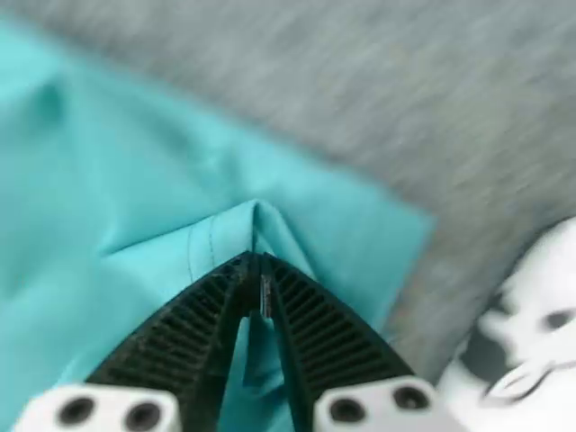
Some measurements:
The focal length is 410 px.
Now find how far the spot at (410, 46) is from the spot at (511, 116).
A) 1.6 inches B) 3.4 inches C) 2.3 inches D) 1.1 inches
A) 1.6 inches
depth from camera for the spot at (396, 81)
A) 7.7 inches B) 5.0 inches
B) 5.0 inches
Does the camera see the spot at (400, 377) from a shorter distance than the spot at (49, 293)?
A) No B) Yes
B) Yes
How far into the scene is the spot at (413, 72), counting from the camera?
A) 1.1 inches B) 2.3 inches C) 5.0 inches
C) 5.0 inches
